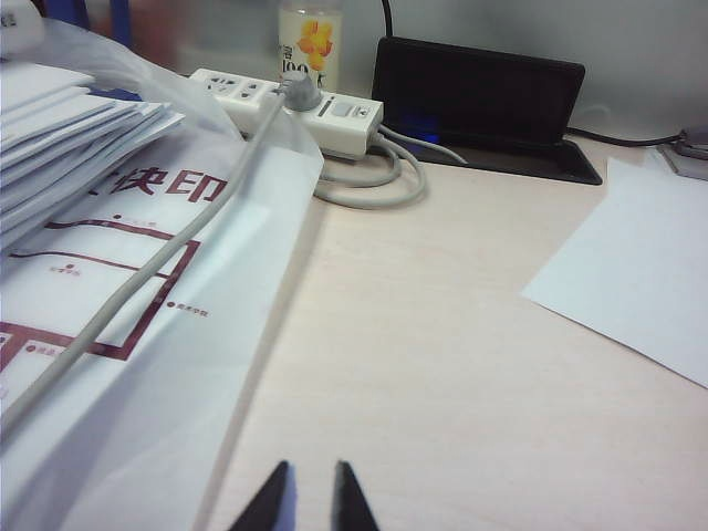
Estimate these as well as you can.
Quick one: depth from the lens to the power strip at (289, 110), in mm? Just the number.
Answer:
463
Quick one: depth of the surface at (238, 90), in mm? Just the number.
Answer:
489
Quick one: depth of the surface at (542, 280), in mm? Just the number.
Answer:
367
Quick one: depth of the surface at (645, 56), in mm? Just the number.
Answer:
575
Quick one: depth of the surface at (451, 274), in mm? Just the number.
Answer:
360
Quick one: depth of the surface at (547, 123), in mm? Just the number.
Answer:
579
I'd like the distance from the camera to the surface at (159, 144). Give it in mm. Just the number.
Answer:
387
